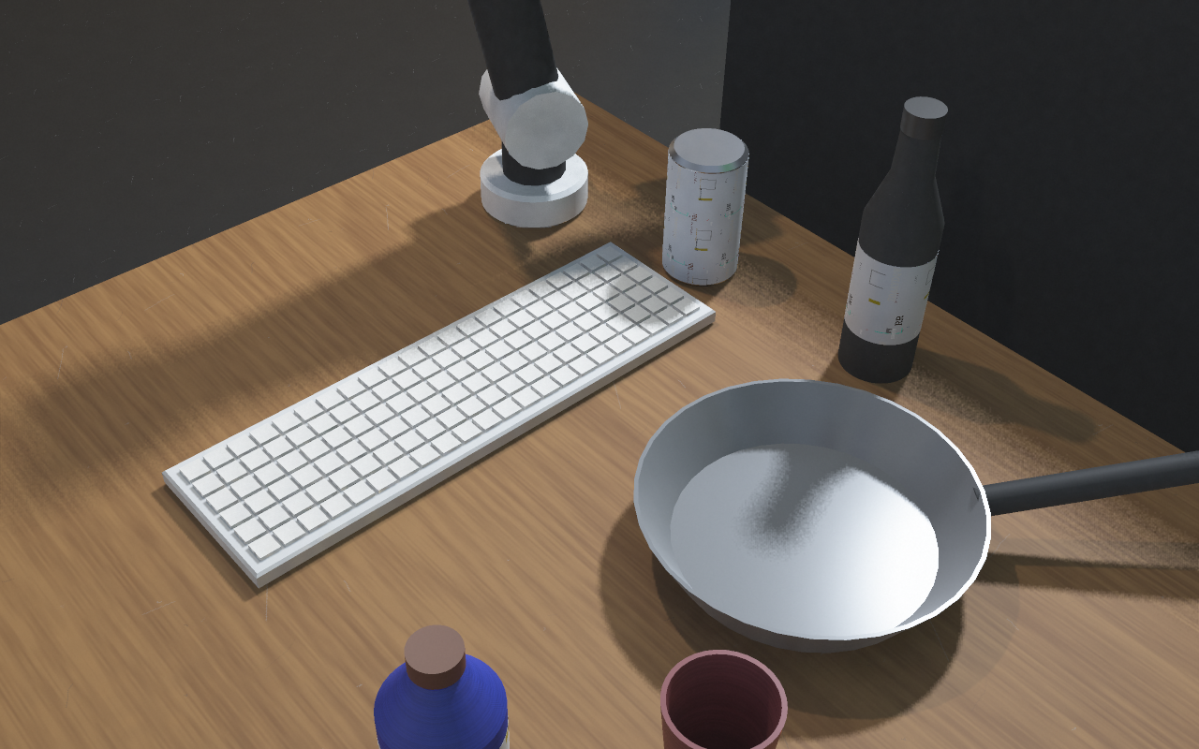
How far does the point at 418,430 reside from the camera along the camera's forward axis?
38.47 inches

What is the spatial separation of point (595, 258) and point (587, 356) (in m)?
0.127

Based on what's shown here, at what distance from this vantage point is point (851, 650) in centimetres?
85.4

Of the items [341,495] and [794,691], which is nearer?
[794,691]

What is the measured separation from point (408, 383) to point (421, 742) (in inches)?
15.74

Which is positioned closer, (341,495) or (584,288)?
(341,495)

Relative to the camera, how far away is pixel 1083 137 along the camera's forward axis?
49.13 inches

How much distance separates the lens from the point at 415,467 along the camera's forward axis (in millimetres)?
948

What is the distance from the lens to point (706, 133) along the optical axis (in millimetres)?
1097

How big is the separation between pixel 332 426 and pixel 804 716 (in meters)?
0.402

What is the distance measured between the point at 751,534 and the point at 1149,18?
603 mm

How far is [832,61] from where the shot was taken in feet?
4.746

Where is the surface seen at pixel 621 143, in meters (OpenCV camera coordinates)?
(0.022, -0.229, 1.313)

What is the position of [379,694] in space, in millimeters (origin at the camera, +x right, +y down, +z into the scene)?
(-115, 167, 690)

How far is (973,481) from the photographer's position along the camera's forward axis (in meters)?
0.909

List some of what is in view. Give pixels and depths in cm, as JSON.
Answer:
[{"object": "pan", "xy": [835, 510], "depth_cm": 94.1}, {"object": "can", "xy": [703, 206], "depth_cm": 108.1}]

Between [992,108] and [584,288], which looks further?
[992,108]

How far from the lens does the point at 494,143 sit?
4.296 ft
